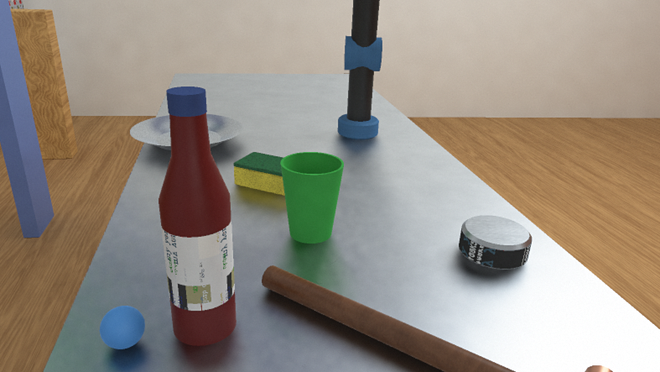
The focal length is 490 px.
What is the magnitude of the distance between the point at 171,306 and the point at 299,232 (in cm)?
21.0

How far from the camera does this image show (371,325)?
462mm

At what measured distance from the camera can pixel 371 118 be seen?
3.437 ft

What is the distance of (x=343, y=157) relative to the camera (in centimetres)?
92.7

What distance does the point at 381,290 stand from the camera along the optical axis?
1.793ft

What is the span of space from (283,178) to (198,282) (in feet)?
0.692

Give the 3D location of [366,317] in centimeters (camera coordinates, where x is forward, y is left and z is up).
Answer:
(46.6, -3.4, -12.5)

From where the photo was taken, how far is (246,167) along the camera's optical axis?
2.526 feet

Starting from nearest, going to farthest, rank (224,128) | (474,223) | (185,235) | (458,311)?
(185,235)
(458,311)
(474,223)
(224,128)

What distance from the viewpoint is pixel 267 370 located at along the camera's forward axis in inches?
17.00

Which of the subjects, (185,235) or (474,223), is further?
(474,223)

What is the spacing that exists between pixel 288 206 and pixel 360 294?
0.153m

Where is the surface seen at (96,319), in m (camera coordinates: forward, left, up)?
(0.486, 0.230, -0.131)

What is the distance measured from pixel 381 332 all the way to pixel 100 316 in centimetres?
27.8

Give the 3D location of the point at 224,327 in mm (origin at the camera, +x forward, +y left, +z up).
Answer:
(462, 99, -132)

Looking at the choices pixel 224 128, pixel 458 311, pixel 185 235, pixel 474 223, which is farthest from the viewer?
pixel 224 128

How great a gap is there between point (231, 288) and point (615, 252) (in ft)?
6.092

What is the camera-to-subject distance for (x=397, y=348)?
1.481 ft

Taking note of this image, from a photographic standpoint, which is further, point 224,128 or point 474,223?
point 224,128

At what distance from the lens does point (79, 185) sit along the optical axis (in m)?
2.255

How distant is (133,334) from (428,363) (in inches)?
10.34

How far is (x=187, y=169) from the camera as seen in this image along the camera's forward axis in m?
0.399

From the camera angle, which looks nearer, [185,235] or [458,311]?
[185,235]
